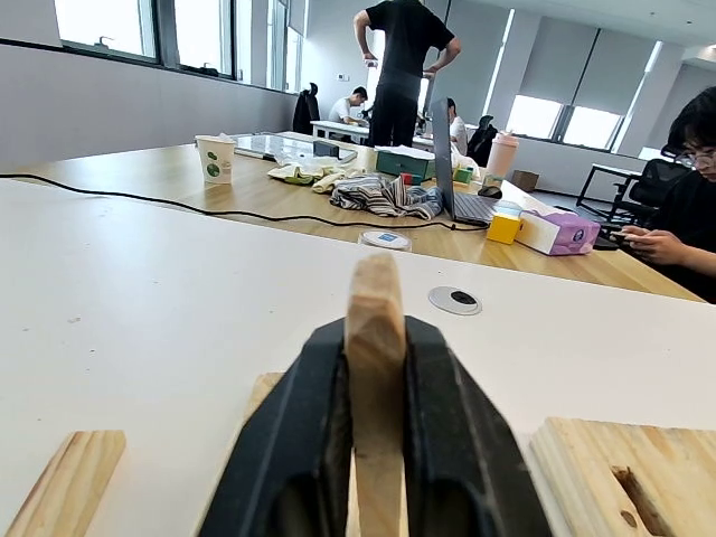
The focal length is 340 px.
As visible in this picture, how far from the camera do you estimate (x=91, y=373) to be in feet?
0.627

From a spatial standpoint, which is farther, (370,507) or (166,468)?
(166,468)

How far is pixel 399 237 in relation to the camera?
512mm

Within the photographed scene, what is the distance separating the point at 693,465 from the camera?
0.155 m

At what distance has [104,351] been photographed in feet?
0.678

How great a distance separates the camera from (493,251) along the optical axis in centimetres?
54.6

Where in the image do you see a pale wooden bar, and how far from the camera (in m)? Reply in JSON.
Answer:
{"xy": [374, 319], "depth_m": 0.068}

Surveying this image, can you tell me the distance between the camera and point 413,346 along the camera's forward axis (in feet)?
0.238

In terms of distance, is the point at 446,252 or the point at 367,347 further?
the point at 446,252

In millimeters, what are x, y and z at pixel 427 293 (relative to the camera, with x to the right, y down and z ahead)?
(55, -1, 319)

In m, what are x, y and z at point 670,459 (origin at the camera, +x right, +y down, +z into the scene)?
(0.141, 0.077, 0.157)

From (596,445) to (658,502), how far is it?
30 mm

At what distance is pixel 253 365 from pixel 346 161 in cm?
81.7

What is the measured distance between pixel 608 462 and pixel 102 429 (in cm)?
23.6

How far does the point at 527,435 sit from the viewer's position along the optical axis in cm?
19.1

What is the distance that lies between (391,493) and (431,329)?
1.71 inches

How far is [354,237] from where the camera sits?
1.630ft

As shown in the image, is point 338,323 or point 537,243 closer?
point 338,323
